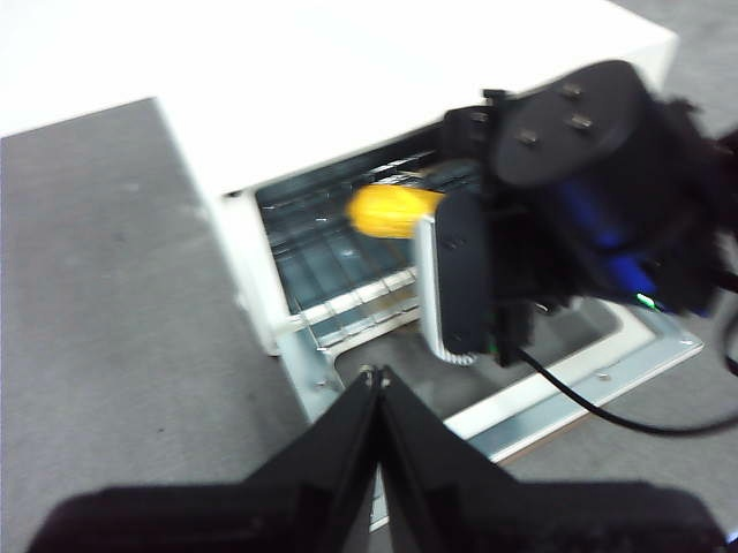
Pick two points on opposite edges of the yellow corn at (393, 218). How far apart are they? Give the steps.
Physical span ~ 4.1 cm
Edge pixels: (393, 237), (395, 184)
Span in pixels = sqrt((395 - 393)**2 + (237 - 184)**2) = 53 px
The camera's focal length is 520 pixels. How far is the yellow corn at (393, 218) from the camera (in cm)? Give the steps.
Depth = focal length * physical span / span in pixels = 520 * 4.1 / 53 = 40.2 cm
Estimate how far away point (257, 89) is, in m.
0.35
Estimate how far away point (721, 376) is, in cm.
42.6
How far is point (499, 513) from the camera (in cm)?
5.3
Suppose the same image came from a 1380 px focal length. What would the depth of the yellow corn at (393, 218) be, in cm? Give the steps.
Depth = focal length * physical span / span in pixels = 1380 * 4.1 / 53 = 106.8 cm
